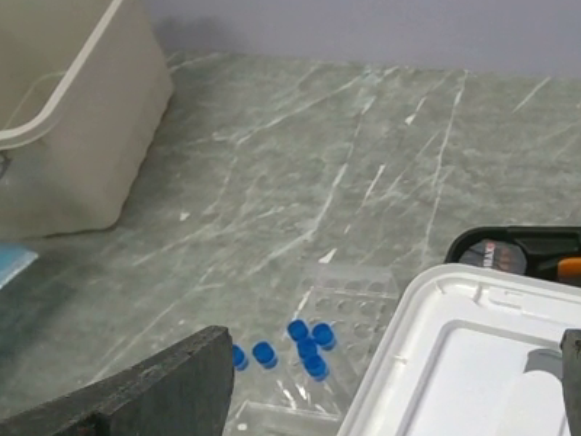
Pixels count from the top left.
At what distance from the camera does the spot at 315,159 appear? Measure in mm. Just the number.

668

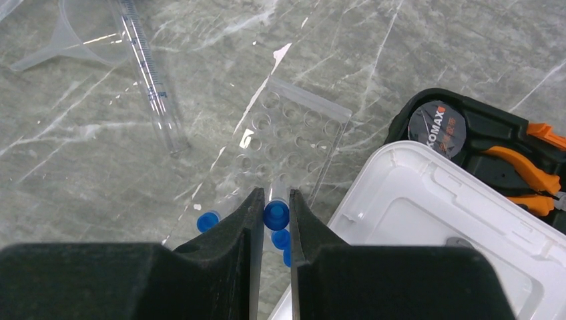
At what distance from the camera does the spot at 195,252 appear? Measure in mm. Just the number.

71

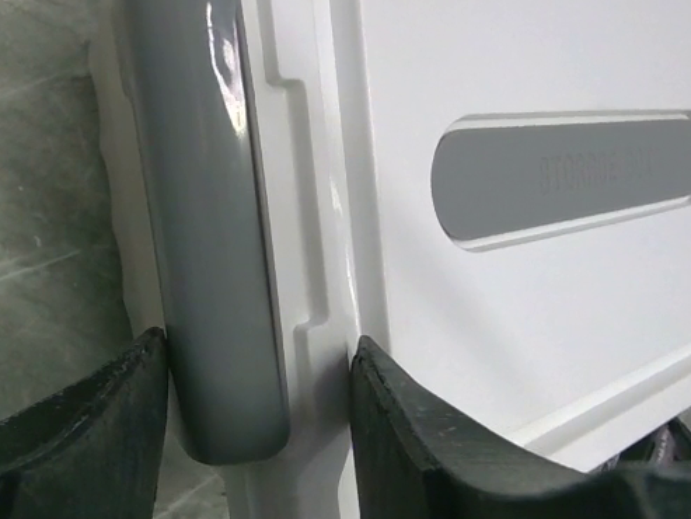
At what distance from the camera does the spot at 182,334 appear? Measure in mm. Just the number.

126

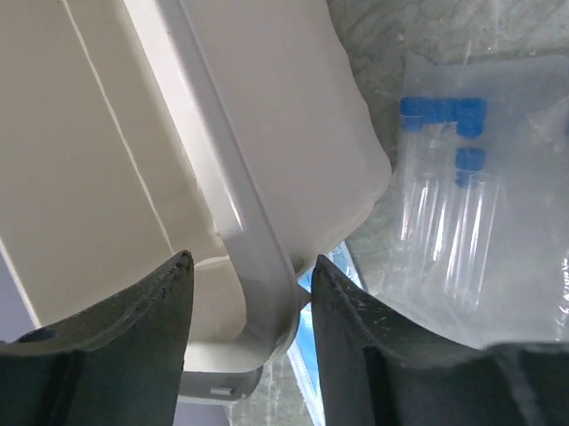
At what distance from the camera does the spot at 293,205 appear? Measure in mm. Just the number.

139

